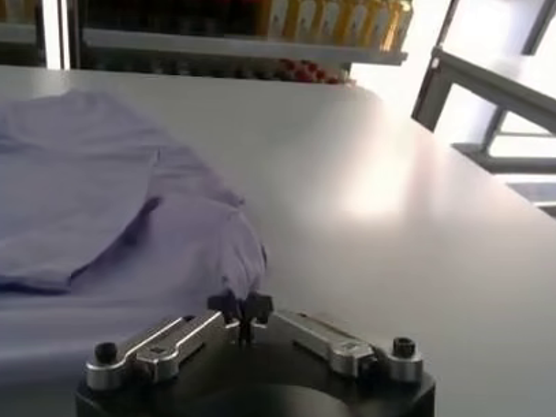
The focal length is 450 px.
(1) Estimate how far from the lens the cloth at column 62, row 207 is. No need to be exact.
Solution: 31 centimeters
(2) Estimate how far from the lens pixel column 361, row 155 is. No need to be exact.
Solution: 51 centimeters
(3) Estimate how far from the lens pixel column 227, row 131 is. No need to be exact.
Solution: 49 centimeters
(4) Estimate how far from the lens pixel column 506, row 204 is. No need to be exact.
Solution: 48 centimeters
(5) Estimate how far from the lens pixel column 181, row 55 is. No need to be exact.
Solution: 134 centimeters
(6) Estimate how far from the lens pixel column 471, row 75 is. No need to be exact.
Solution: 107 centimeters
